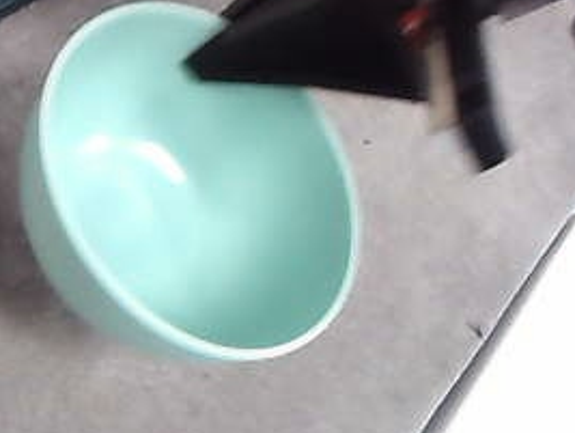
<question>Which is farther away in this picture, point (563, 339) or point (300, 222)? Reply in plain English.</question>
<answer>Point (563, 339) is more distant.</answer>
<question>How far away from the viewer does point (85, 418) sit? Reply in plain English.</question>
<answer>Around 35.1 centimeters.</answer>
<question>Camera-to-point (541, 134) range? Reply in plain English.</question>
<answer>Estimated at 58.5 centimeters.</answer>
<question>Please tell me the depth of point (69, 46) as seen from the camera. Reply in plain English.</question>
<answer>It's 30.8 centimeters away.</answer>
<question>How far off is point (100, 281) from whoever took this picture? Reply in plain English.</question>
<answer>The camera is 27.9 centimeters from point (100, 281).</answer>
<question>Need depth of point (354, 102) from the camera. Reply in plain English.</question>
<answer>About 51.3 centimeters from the camera.</answer>
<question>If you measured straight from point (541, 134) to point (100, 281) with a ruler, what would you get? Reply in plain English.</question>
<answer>Somewhere around 36.9 centimeters.</answer>
